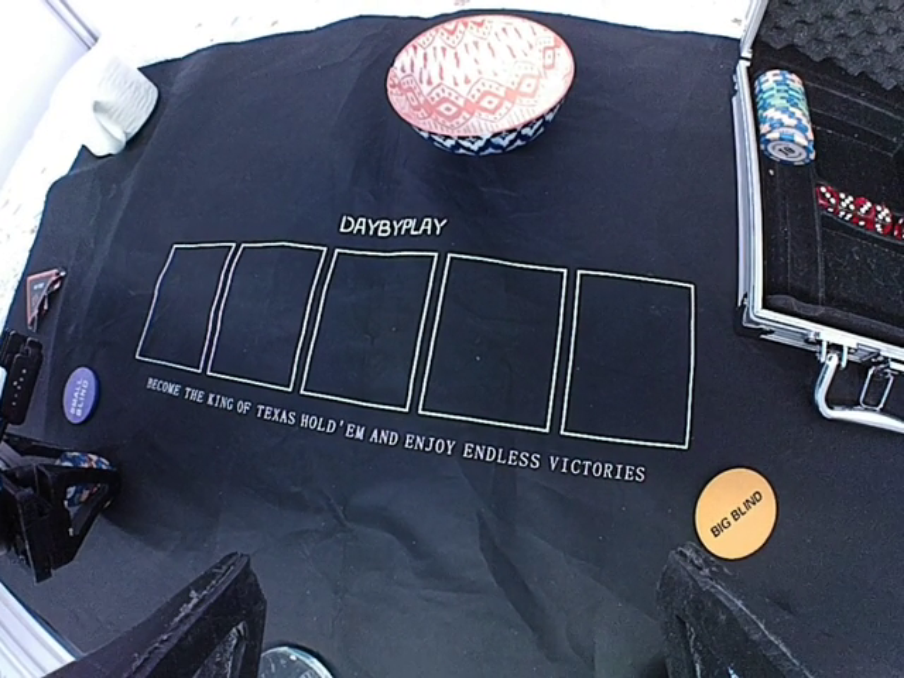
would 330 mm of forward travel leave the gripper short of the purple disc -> no
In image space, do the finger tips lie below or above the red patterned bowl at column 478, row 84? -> below
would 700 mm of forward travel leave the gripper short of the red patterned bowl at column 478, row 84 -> no
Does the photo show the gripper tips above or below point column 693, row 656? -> above
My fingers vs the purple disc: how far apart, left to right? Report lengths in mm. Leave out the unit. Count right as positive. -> -308
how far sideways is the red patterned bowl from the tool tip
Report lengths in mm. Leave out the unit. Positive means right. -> +17
